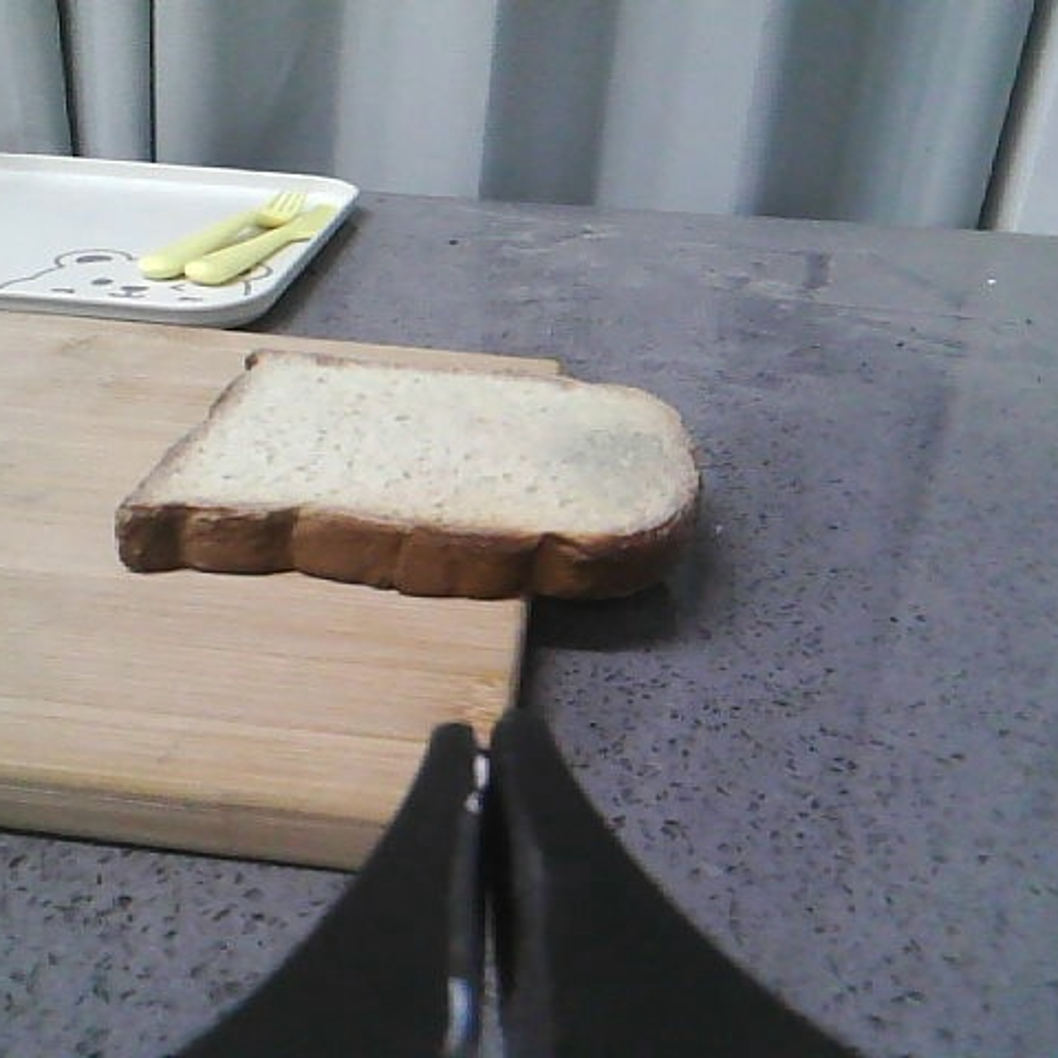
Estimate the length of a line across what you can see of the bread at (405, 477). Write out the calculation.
True span ≈ 13.4 cm
Opposite edges: (164, 457), (696, 503)
Apparent span = √((696 − 164)² + (503 − 457)²) = 534 px
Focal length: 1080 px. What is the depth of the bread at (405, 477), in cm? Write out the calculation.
Distance from the camera = focal length × true span ÷ apparent span = 1080 × 13.4 ÷ 534 = 27.1 cm
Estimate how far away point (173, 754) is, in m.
0.204
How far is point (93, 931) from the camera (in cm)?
18.8
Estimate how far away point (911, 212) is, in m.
0.716
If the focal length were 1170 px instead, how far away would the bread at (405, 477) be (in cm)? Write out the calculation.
Distance from the camera = focal length × true span ÷ apparent span = 1170 × 13.4 ÷ 534 = 29.4 cm
